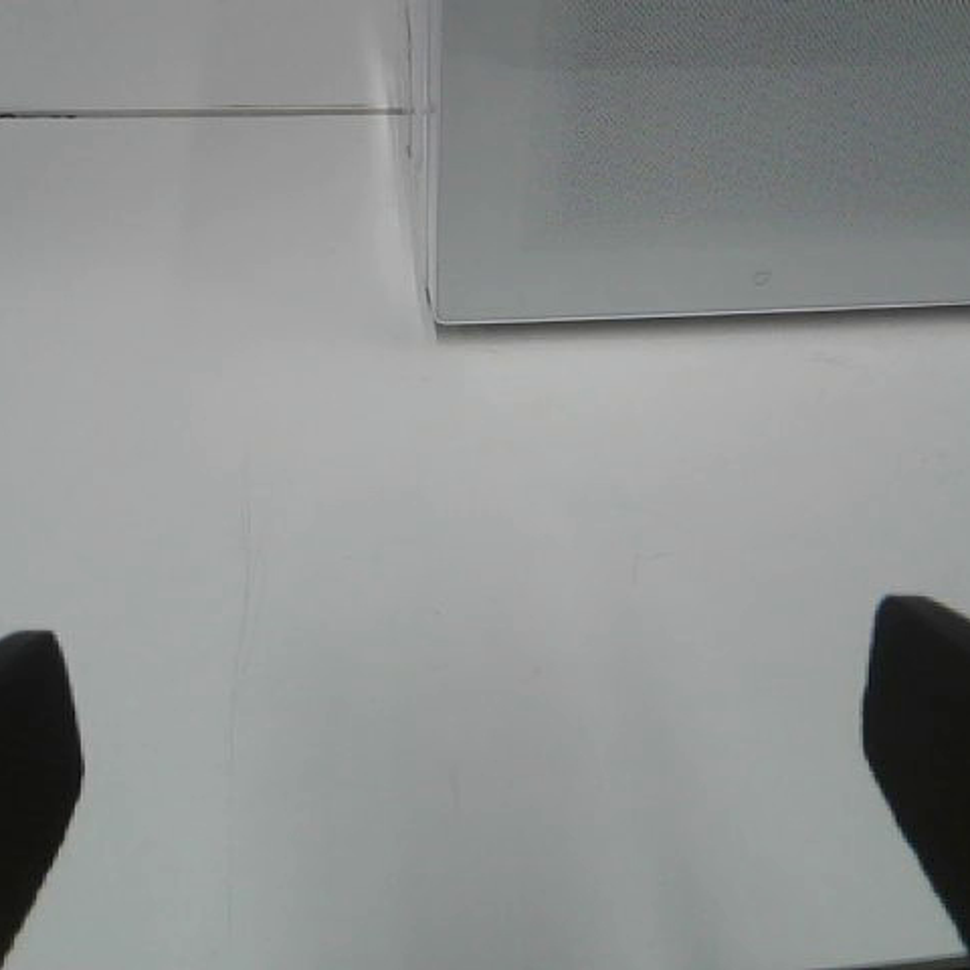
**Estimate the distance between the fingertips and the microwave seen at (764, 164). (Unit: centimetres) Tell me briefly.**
I estimate 40.5 cm.

